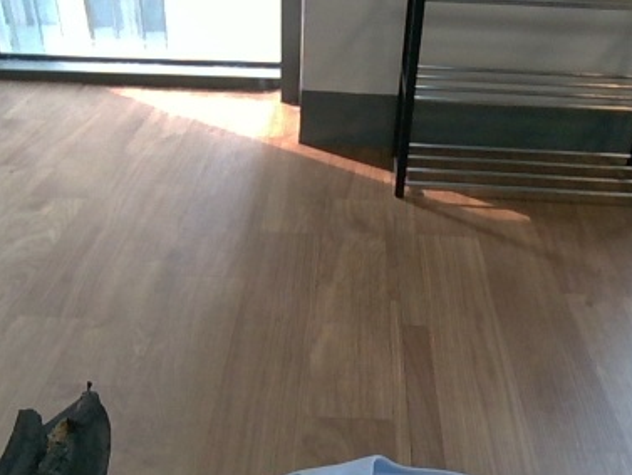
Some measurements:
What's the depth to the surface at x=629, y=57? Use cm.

Depth: 132.6 centimetres.

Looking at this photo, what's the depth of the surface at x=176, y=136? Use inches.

Depth: 58.8 inches.

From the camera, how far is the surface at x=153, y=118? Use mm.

Close to 1587 millimetres.

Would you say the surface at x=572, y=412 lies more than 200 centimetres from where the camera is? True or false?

False

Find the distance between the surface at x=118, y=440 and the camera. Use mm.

Maybe 719 millimetres.

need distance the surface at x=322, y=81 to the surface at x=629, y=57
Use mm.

They're about 603 millimetres apart.

